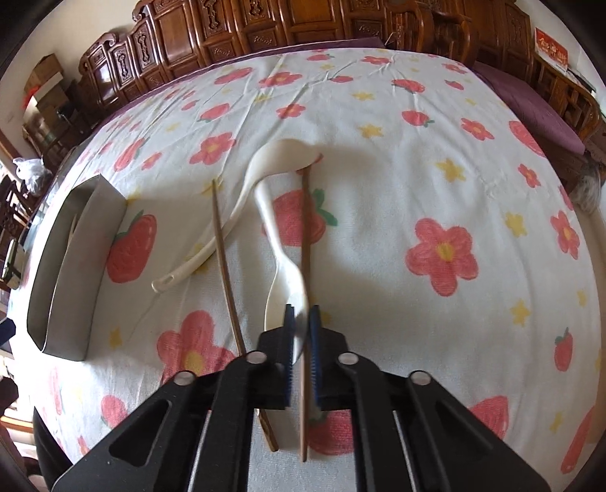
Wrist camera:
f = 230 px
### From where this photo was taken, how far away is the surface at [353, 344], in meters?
0.121 m

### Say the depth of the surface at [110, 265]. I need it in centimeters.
18.4 cm

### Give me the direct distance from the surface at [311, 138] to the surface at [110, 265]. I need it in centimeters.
24.1 cm

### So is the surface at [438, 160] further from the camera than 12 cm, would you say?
yes

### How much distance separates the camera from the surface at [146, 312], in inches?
6.0 in

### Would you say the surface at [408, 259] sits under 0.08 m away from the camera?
no

